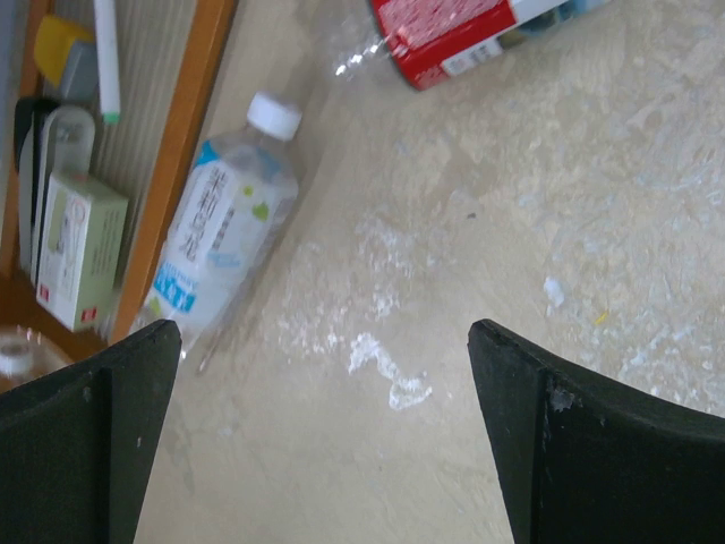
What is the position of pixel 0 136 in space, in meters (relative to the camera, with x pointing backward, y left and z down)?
(-0.454, 0.356, -0.134)

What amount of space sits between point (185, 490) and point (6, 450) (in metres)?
0.425

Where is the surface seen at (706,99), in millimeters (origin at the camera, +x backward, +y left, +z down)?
(-228, -154, -77)

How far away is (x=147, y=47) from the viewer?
13.57 inches

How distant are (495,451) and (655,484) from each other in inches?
2.64

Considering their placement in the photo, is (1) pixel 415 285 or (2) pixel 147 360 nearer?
(2) pixel 147 360

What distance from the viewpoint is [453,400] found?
308mm

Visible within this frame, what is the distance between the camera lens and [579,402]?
8.9cm

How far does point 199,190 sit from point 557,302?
211mm

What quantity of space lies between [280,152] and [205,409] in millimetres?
237

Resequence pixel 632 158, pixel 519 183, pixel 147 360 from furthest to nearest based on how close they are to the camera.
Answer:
pixel 519 183 > pixel 632 158 > pixel 147 360

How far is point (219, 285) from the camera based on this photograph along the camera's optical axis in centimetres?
30.4

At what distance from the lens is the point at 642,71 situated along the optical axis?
0.236 meters

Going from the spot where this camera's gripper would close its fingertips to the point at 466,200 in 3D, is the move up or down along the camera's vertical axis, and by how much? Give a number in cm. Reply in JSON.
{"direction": "up", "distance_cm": 5.8}

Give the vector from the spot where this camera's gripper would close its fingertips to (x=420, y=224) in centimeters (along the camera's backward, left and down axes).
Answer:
(-14.6, -4.6, -4.6)

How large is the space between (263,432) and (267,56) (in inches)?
10.84

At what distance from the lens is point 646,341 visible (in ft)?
0.844

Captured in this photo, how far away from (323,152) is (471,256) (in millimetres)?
113

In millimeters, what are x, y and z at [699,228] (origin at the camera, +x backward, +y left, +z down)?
(-239, -158, -20)

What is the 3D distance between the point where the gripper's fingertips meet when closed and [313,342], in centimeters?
19.9

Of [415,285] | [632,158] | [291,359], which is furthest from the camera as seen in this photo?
[291,359]

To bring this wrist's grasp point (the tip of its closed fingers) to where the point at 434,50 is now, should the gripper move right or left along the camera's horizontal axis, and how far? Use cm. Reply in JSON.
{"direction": "right", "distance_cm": 4.3}

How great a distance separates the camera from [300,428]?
0.364 meters

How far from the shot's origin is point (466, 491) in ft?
1.037

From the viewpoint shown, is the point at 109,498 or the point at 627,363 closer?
the point at 109,498

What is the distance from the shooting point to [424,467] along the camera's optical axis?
0.326 metres

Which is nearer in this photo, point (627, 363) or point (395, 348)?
point (627, 363)
